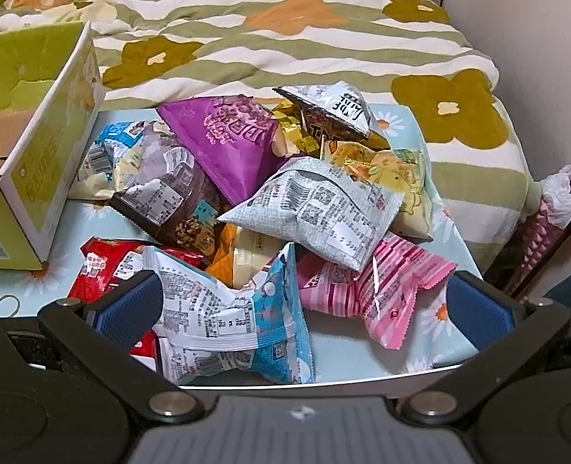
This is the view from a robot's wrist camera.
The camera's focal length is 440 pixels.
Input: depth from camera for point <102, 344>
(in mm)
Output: about 78 mm
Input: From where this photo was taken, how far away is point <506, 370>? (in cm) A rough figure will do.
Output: about 7 cm
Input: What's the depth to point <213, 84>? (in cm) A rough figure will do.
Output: about 91 cm
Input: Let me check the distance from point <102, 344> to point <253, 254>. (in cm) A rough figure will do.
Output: about 29 cm
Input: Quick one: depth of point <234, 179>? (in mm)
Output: about 388 mm
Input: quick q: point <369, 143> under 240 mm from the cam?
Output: nope
